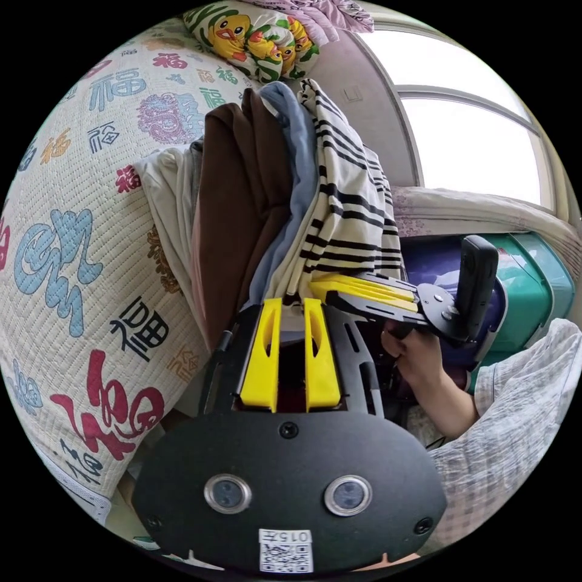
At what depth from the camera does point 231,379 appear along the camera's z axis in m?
0.066

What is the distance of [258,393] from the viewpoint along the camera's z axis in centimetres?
6.2

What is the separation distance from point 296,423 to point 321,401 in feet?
0.052

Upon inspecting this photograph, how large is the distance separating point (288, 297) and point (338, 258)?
6.7cm

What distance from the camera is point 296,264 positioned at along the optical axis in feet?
0.512

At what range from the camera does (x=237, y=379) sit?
0.218ft

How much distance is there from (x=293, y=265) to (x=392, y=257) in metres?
0.227

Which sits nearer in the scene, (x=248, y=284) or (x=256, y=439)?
(x=256, y=439)

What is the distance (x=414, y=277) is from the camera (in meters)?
0.480

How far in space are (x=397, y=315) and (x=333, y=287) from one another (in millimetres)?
64

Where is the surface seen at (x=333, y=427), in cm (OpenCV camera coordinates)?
(1.4, 4.3, 4.6)

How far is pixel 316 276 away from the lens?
0.565 ft

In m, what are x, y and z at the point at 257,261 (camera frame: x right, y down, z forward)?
(-0.039, -0.040, 0.185)

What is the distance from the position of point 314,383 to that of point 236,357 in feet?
0.125

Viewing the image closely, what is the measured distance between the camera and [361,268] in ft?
0.595

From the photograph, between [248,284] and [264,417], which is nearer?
[264,417]

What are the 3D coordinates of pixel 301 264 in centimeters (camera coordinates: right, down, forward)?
(0.8, -3.0, 15.5)

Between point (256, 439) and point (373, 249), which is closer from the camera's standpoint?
point (256, 439)

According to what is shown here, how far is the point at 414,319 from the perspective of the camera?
0.130m

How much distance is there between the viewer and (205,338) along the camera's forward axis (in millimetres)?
259

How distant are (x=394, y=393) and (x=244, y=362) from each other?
76.8 centimetres
